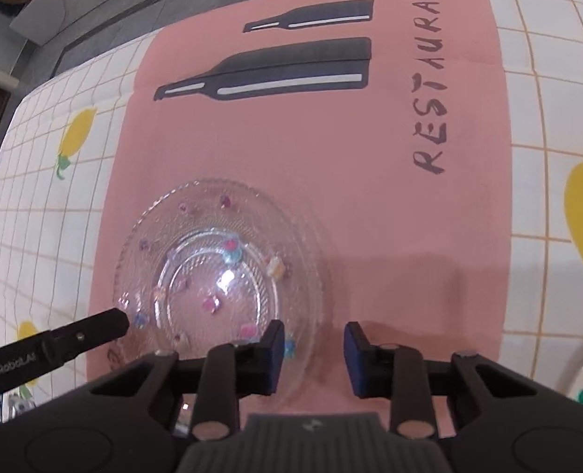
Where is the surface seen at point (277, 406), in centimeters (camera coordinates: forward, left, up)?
(18.3, 0.9, -9.7)

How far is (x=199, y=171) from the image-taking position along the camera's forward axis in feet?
0.76

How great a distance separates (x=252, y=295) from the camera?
0.20m

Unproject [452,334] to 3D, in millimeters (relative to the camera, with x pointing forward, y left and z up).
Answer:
(155, -79, -48)

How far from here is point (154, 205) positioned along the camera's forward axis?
24.1 cm

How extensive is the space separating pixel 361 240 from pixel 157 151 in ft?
0.56

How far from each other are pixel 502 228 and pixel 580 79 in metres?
0.12

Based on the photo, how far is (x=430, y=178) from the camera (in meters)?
0.17

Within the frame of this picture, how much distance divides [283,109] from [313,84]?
0.03 m

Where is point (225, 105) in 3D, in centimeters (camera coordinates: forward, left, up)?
(23.2, 4.7, 9.2)

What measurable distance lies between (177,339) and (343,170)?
0.491ft

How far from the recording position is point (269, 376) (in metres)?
0.09

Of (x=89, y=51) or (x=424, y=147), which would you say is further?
(x=89, y=51)

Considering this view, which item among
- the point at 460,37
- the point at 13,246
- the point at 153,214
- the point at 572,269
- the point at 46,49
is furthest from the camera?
the point at 46,49

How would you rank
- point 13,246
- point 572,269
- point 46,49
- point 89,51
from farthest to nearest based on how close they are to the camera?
point 46,49 → point 89,51 → point 13,246 → point 572,269

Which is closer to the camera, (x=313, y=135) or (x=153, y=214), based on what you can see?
(x=313, y=135)

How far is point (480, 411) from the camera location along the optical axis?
2.21 inches

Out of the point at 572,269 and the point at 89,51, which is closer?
the point at 572,269

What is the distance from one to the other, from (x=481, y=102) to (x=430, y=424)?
177 millimetres

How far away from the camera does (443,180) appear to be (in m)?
0.17

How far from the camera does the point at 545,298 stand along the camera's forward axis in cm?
13.9

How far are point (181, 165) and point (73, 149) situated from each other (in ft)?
0.58

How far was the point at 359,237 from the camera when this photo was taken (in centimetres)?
18.2
